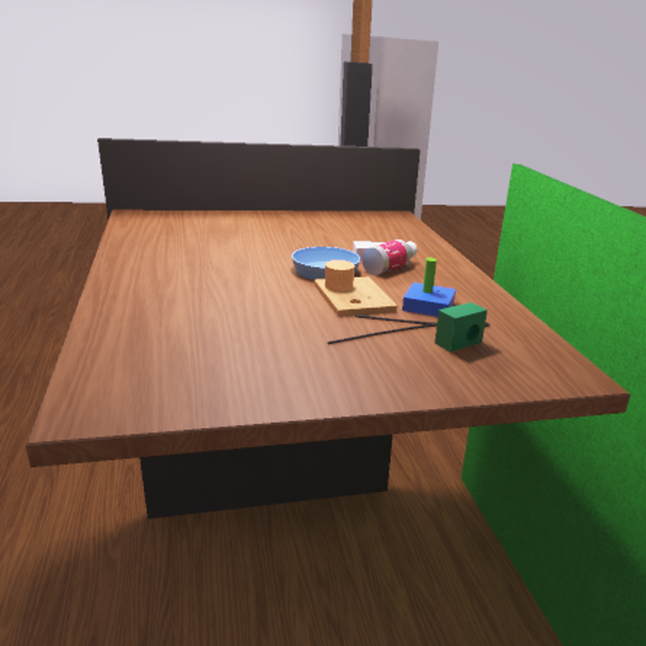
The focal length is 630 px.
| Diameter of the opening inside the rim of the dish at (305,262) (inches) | 4.7 in |
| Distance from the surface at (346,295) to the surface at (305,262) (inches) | 7.6 in |
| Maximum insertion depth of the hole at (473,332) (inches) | 0.5 in |
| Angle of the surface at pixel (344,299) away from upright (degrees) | 89 deg |
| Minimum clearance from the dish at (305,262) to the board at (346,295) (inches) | 0.4 in |
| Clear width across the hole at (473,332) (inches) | 1.0 in |
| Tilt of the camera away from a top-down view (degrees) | 66 deg |
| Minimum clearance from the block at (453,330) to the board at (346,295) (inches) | 4.6 in |
